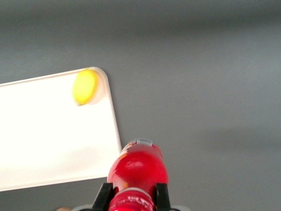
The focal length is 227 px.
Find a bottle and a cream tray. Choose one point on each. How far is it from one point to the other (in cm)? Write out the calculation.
Bottle: at (136, 168), depth ≈ 16.5 cm
Cream tray: at (37, 135), depth ≈ 55.7 cm
Difference across the image ≈ 26.0 cm
Depth difference = 55.7 - 16.5 = 39.2 cm
Straight-line distance = √(difference across the image² + depth difference²) = √(26.0² + 39.2²) = 47.0 cm
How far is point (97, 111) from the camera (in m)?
0.542
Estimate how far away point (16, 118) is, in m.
0.553
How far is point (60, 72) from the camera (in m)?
0.532
